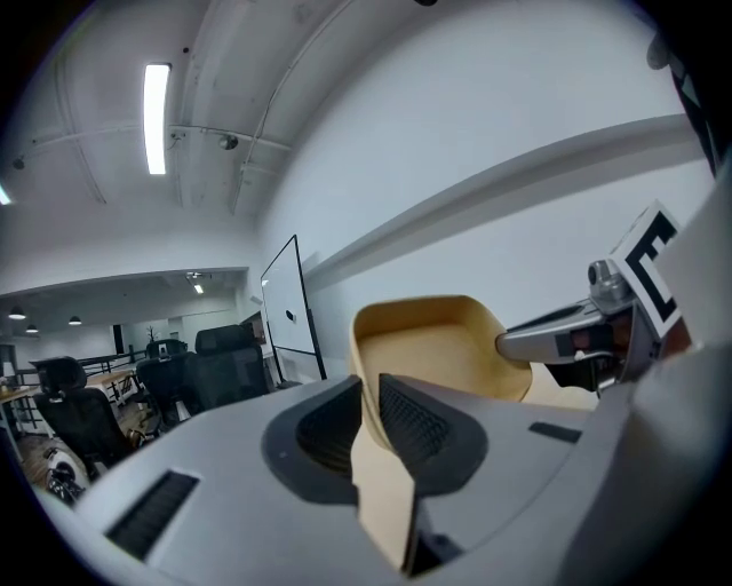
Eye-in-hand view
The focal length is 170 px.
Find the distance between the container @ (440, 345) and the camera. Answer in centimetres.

16.2 centimetres

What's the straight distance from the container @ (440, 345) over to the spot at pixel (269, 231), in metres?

2.667 metres

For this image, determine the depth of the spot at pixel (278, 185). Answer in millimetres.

1905 millimetres

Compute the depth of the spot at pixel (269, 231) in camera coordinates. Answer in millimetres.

2196 millimetres

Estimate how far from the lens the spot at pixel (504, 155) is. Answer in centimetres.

42.4 centimetres

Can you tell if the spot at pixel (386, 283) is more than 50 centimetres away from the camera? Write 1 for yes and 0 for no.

1

